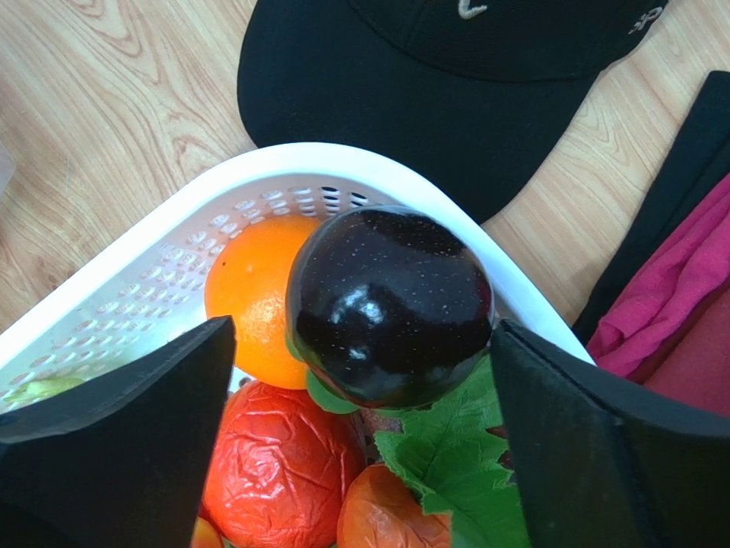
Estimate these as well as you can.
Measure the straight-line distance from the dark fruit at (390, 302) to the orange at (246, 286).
8.2 cm

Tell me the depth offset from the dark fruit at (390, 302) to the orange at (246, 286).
6.3 cm

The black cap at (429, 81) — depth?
22.0 cm

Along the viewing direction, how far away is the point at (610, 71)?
25.2 cm

